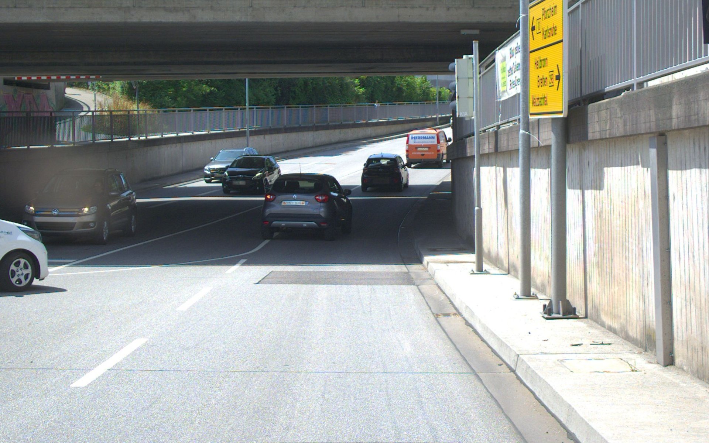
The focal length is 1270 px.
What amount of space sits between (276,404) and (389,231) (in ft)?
77.2

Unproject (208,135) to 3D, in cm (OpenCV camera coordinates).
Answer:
(-718, -408, 6345)

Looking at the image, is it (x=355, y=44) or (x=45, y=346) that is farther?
(x=355, y=44)

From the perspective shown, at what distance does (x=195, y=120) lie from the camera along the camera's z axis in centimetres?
6214

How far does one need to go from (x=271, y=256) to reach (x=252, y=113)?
4576 cm

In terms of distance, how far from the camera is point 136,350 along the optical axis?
12029 millimetres

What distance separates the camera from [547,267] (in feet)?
53.8

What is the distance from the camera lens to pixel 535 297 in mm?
15220

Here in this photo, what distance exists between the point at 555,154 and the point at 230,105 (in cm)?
6205

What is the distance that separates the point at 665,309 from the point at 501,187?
11123 millimetres

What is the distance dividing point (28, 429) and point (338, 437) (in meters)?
2.00

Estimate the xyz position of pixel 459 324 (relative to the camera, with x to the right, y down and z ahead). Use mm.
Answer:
(1236, 1231, 14557)

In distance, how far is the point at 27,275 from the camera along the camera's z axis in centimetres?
1785

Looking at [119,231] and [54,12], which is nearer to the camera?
[54,12]

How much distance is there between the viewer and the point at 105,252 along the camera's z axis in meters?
25.9

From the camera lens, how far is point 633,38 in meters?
11.3

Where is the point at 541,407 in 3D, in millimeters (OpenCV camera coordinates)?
(1348, 1343, 8985)

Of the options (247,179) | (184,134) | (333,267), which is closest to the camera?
(333,267)

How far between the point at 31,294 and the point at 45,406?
901 cm

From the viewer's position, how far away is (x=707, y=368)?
29.4 ft

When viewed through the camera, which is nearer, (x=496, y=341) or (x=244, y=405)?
(x=244, y=405)

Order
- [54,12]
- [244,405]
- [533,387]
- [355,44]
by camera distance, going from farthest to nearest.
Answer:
[355,44] > [54,12] > [533,387] > [244,405]

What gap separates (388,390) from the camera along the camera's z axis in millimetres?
9794
